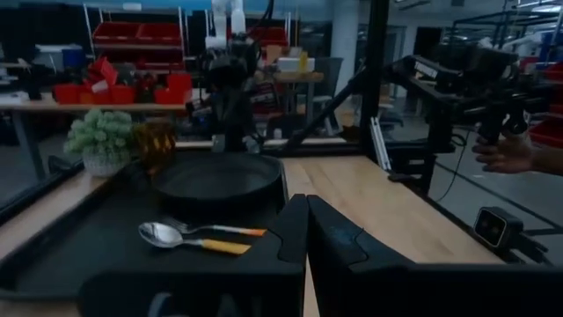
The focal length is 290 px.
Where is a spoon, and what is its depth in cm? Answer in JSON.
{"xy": [161, 234], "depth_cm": 41.0}
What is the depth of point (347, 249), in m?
0.065
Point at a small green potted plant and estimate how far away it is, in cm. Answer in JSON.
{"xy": [100, 135], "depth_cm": 59.7}
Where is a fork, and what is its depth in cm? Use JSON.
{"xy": [186, 230], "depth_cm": 45.1}
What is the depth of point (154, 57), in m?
4.170
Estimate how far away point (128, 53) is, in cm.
410.2
